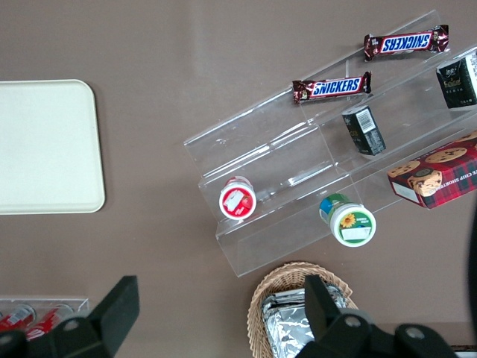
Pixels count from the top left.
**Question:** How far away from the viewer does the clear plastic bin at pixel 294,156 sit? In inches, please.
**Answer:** around 22.0 inches

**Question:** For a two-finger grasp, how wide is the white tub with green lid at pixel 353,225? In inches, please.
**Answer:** around 1.9 inches

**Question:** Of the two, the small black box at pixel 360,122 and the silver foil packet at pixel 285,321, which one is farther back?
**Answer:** the silver foil packet

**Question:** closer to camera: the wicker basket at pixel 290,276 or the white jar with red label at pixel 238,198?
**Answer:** the white jar with red label

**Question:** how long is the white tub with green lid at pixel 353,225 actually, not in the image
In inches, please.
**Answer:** around 3.2 inches

